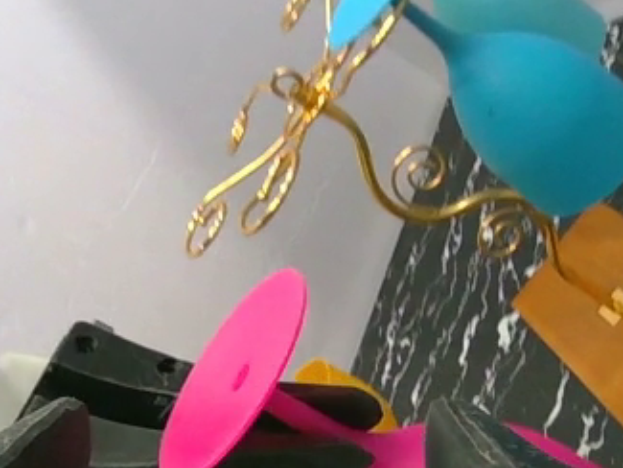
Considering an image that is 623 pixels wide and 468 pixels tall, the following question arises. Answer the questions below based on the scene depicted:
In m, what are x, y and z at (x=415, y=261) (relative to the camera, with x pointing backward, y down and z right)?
(-0.914, 0.035, 0.124)

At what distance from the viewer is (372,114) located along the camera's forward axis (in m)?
1.02

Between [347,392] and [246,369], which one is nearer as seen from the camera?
[246,369]

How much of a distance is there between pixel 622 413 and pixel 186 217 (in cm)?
53.1

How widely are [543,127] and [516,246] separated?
1.220ft

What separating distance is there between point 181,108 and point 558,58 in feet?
1.88

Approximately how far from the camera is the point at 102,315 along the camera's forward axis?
0.83 m

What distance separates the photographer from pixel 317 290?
95.1 centimetres

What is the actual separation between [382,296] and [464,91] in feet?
1.81

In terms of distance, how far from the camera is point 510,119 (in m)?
0.41

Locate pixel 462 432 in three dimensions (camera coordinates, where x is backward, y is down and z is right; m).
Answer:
(-0.117, 0.031, 0.024)

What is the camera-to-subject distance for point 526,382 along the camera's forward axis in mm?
658

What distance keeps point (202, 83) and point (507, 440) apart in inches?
33.21

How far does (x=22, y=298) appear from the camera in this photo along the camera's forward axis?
2.596ft

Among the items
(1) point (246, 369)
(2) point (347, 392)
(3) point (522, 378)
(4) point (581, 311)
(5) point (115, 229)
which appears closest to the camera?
(1) point (246, 369)

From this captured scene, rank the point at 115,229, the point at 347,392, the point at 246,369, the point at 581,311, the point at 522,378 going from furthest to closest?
the point at 115,229
the point at 522,378
the point at 581,311
the point at 347,392
the point at 246,369

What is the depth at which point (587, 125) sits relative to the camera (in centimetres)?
40.2

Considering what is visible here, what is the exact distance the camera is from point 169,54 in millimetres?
900

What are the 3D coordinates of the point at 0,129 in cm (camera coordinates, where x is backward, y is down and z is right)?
(-80.5, -10.9, -32.8)

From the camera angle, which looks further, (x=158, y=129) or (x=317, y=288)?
(x=317, y=288)

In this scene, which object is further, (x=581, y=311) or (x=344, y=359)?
(x=344, y=359)

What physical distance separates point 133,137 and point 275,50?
8.52 inches

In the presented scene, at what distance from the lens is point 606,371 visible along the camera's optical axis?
563mm
